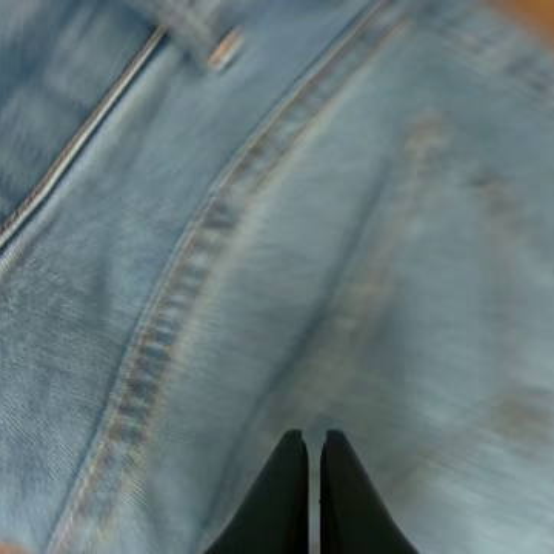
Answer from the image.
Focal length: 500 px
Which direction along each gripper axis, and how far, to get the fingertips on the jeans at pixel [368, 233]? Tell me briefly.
Move the gripper 1.7 cm right, 1.0 cm up and 9.2 cm forward.
